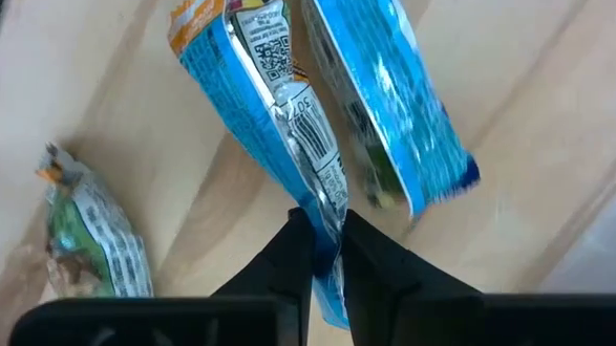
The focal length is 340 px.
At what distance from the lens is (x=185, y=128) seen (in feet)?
0.434

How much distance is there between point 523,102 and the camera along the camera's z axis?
12.4cm

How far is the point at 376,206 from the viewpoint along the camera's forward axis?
13.3cm

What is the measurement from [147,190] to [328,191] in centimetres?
8.5

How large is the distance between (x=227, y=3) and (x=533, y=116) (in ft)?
0.370

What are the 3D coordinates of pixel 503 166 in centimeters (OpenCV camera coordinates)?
(7.3, -0.3, 13.0)

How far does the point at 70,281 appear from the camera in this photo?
13.0 cm

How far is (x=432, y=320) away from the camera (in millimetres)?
48

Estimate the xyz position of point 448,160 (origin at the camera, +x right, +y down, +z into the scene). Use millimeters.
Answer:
(44, -4, 109)

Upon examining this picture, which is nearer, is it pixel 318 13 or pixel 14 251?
pixel 318 13

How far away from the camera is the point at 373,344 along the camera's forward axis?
0.240 ft

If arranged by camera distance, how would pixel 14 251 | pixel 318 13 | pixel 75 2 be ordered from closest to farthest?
1. pixel 318 13
2. pixel 75 2
3. pixel 14 251

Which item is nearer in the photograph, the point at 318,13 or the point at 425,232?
the point at 318,13

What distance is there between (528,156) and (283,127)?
0.321 feet

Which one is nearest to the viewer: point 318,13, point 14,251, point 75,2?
point 318,13

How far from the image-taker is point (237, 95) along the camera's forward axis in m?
0.085

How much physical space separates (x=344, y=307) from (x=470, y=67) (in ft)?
0.305

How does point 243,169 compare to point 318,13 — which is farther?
point 243,169

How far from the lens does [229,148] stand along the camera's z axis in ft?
0.438

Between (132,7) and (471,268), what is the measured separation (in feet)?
0.544

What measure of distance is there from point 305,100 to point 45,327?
71 millimetres

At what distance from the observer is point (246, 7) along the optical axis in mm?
82

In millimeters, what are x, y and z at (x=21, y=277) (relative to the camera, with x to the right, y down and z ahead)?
(-131, 48, 152)
